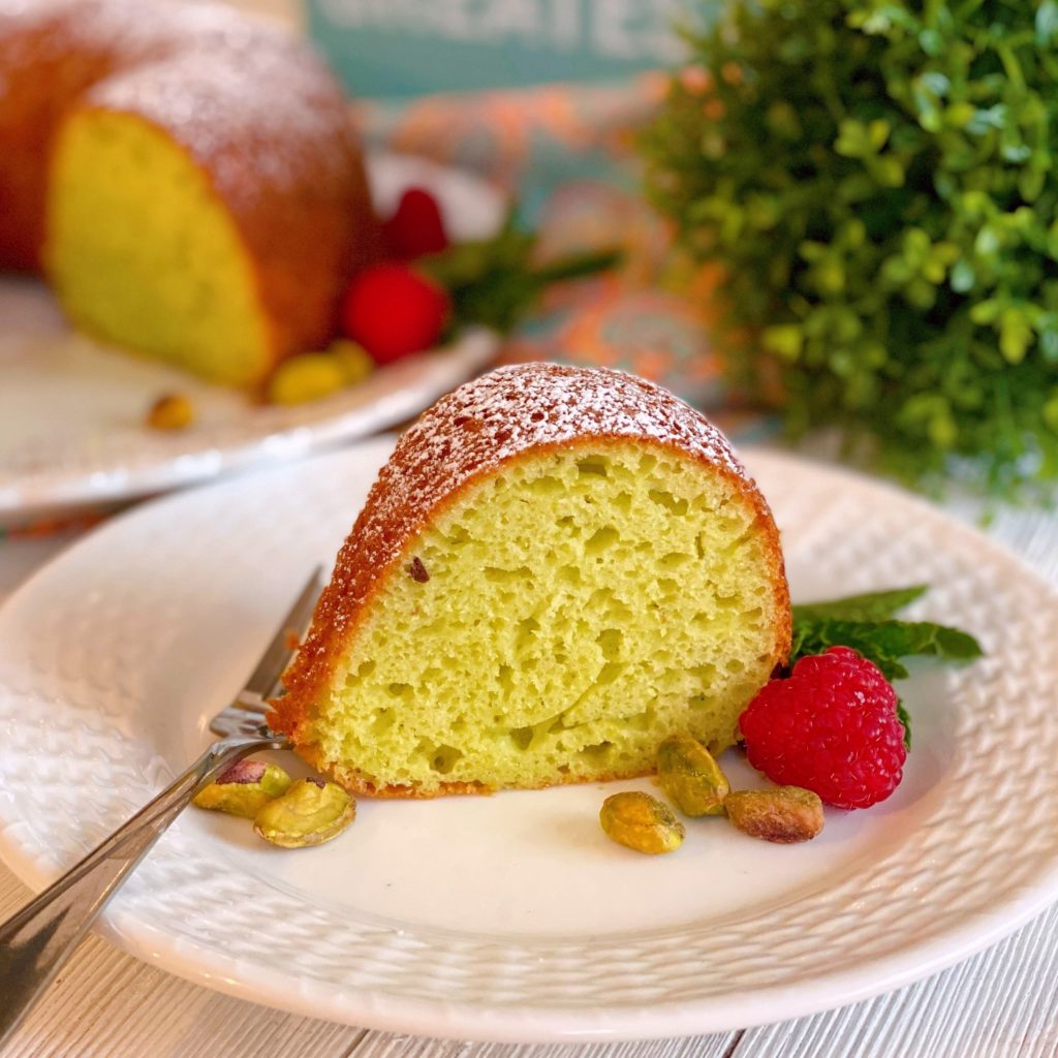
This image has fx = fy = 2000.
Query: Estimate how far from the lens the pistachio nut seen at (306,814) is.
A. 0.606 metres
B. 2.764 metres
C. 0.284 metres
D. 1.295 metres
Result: C.
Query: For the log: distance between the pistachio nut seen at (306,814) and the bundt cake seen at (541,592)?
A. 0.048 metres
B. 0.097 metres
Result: A.
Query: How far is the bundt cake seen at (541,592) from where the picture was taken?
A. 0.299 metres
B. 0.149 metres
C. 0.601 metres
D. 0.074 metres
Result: A.
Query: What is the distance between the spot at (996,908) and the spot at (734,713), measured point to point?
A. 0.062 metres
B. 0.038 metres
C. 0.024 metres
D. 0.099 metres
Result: A.
